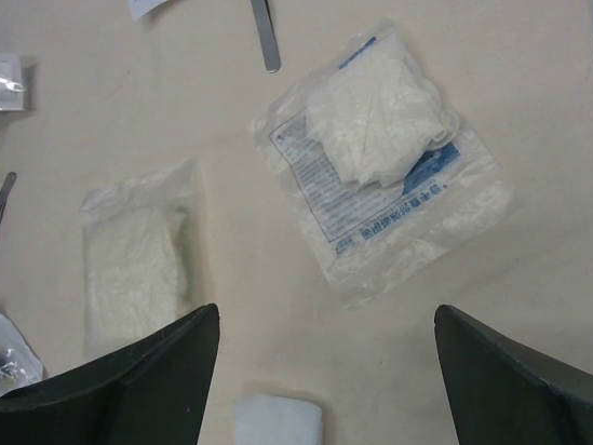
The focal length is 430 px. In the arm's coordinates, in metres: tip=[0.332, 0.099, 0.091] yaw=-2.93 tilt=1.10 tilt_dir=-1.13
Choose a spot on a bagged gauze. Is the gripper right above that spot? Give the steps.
Bagged gauze: pixel (376, 115)
Spot straight below the gripper: (387, 323)
Offset right in the picture ≈ 0.002 m
Offset up in the picture ≈ 0.105 m
Picture right, in the arm's axes = (cos(yaw), sin(yaw)) = (cos(-2.93), sin(-2.93)) = (-0.978, -0.210)
Picture up, in the arm's axes = (-sin(yaw), cos(yaw)) = (0.210, -0.978)
Move = offset right × picture right + offset up × picture up = 0.002 × (-0.978, -0.210) + 0.105 × (0.210, -0.978) = (0.020, -0.103) m
Goal = tip + move = (0.332, 0.099) + (0.020, -0.103) = (0.352, -0.004) m
Distance to move = √(0.020² + (-0.103)²) = 0.105 m
Lined up (within 0.02 m)? 0.105 ≥ 0.02, so no
